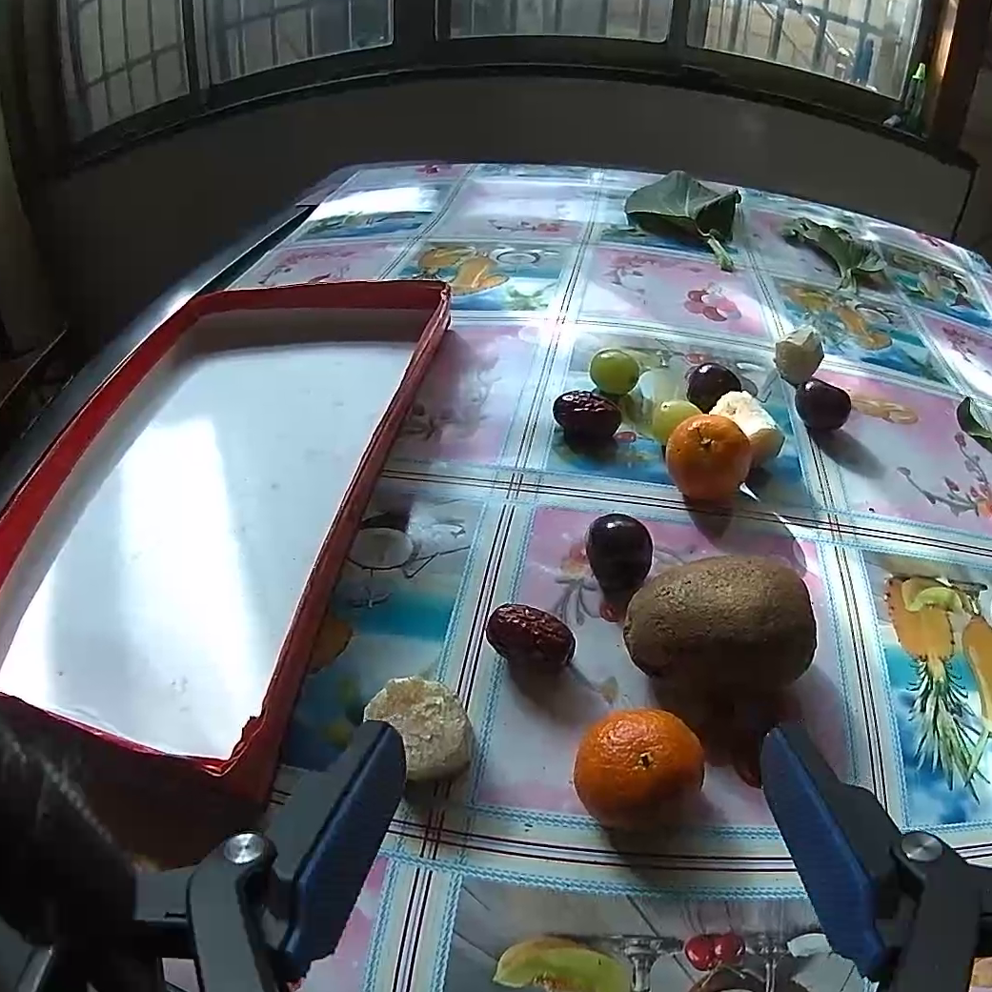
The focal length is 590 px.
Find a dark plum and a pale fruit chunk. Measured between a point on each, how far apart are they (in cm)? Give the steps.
Dark plum: at (618, 546), depth ≈ 20.7 cm
Pale fruit chunk: at (423, 726), depth ≈ 16.2 cm
Offset in the image plane ≈ 8.0 cm
Depth offset = 20.7 − 16.2 = 4.5 cm
Distance = √(offset in the image plane² + depth offset²) = √(8.0² + 4.5²) = 9.2 cm
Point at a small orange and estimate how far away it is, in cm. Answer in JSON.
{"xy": [637, 767], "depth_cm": 14.7}
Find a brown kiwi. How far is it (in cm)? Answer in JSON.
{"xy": [721, 627], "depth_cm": 17.0}
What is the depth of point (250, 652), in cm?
19.0
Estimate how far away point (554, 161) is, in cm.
111.0
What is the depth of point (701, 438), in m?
0.232
